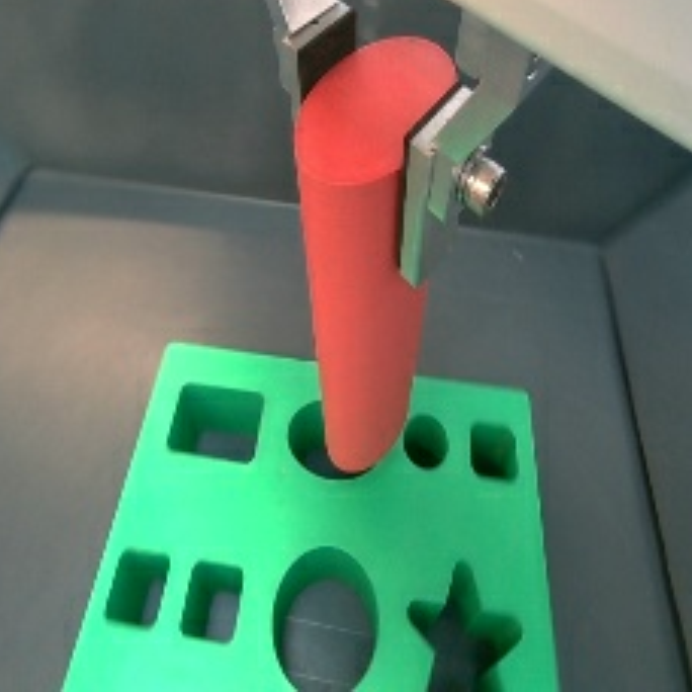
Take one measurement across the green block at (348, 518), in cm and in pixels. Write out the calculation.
Actual size ≈ 23.1 cm
Edges: (116, 518), (538, 518)
Size in the image = 538 − 116 = 422 px
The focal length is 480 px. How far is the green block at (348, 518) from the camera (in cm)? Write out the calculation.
Distance = focal length × actual size ÷ size in the image = 480 × 23.1 ÷ 422 = 26.3 cm
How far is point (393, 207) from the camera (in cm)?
12.0
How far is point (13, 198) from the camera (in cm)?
44.0
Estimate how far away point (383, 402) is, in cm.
18.6
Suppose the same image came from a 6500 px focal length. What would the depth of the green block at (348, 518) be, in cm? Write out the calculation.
Distance = focal length × actual size ÷ size in the image = 6500 × 23.1 ÷ 422 = 355.8 cm
